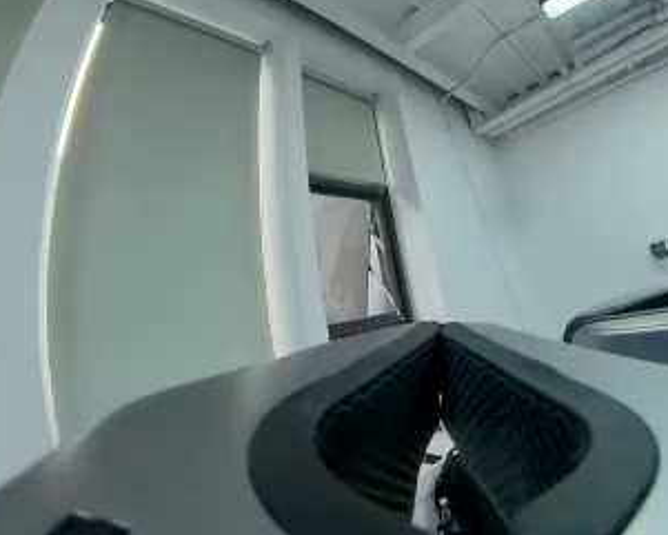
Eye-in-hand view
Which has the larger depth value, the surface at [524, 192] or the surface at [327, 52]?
The surface at [524, 192]
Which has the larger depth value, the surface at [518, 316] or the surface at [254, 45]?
The surface at [518, 316]
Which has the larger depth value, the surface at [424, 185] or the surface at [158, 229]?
The surface at [424, 185]
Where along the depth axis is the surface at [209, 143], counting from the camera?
Roughly 1.25 metres
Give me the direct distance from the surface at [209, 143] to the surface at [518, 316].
Roughly 2.13 metres
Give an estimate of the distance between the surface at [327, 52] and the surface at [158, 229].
Roughly 1.16 metres
